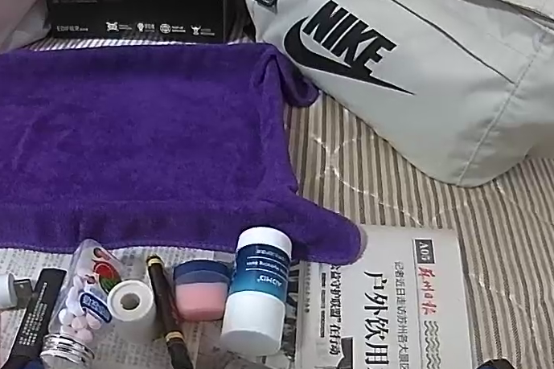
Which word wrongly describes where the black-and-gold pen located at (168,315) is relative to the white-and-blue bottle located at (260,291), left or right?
Right.
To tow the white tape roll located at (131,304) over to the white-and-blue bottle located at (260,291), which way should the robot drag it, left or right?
Right.
